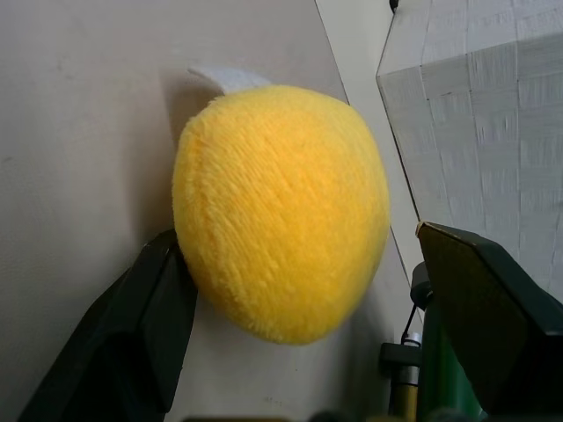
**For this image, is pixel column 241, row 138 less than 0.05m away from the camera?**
nope

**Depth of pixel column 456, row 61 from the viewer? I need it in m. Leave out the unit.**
0.240

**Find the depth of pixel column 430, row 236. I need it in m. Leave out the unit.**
0.098

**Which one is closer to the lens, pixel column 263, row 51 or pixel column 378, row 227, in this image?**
pixel column 378, row 227

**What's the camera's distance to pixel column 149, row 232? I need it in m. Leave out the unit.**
0.091

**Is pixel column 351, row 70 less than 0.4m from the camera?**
yep

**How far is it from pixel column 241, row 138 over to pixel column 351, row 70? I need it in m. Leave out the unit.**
0.180

